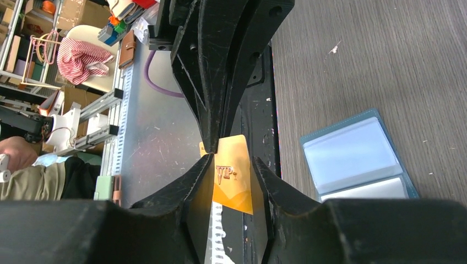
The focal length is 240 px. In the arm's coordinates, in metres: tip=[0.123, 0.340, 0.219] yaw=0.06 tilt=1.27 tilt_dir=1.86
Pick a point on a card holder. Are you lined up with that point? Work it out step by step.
Card holder: pixel (351, 155)
Where the gripper would land if lowered straight down: (324, 184)
Gap right in the image ≈ 0.035 m
Gap up in the image ≈ 0.032 m
Image right, in the arm's axes = (cos(yaw), sin(yaw)) = (cos(0.06), sin(0.06)) = (0.998, 0.060)
Image up, in the arm's axes = (-sin(yaw), cos(yaw)) = (-0.060, 0.998)
Move = gap right · image right + gap up · image up = 0.035 · (0.998, 0.060) + 0.032 · (-0.060, 0.998) = (0.033, 0.034) m
New position = tip + move = (0.123, 0.340) + (0.033, 0.034) = (0.156, 0.374) m
Distance to move = √(0.033² + 0.034²) = 0.047 m
Lined up (within 0.02 m)? 0.047 ≥ 0.02, so no
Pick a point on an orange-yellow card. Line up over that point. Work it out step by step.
Orange-yellow card: pixel (232, 185)
Where the gripper would land if lowered straight down: (324, 184)
Gap right in the image ≈ -0.015 m
Gap up in the image ≈ -0.013 m
Image right, in the arm's axes = (cos(yaw), sin(yaw)) = (cos(0.06), sin(0.06)) = (0.998, 0.060)
Image up, in the arm's axes = (-sin(yaw), cos(yaw)) = (-0.060, 0.998)
Move = gap right · image right + gap up · image up = -0.015 · (0.998, 0.060) + (-0.013) · (-0.060, 0.998) = (-0.014, -0.014) m
New position = tip + move = (0.123, 0.340) + (-0.014, -0.014) = (0.109, 0.326) m
Distance to move = √((-0.014)² + (-0.014)²) = 0.01980 m
Lined up before moving (within 0.02 m)? 0.01980 < 0.02, so yes
